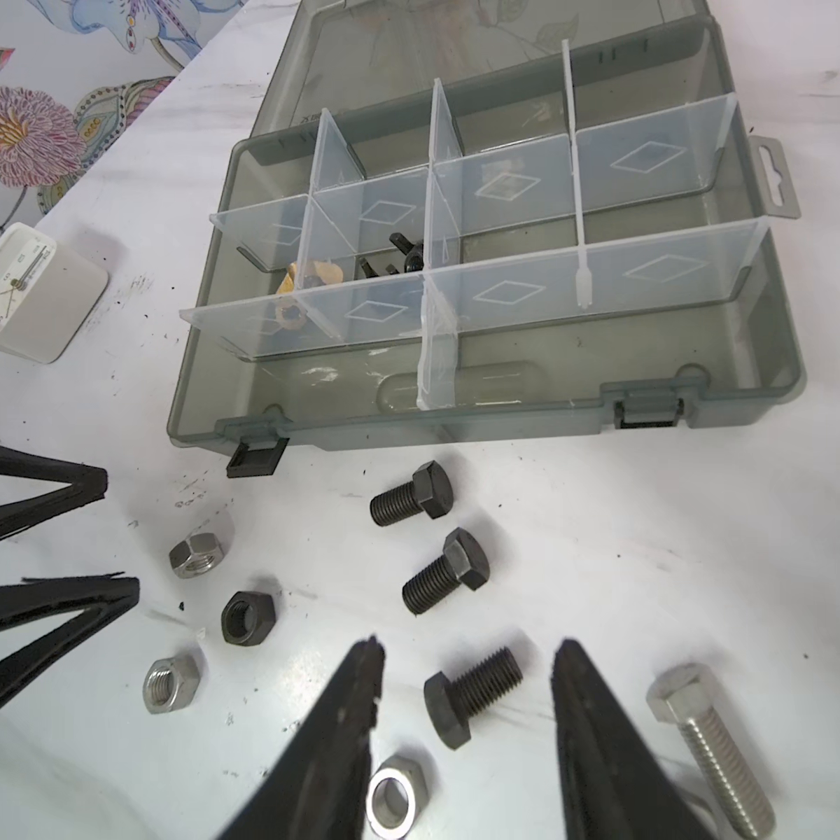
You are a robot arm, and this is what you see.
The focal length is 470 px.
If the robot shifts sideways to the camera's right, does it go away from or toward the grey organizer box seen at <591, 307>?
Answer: toward
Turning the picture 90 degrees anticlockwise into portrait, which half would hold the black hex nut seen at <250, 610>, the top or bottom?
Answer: bottom
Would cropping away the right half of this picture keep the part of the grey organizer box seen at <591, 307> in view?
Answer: no
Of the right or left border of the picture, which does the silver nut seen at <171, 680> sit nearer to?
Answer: left
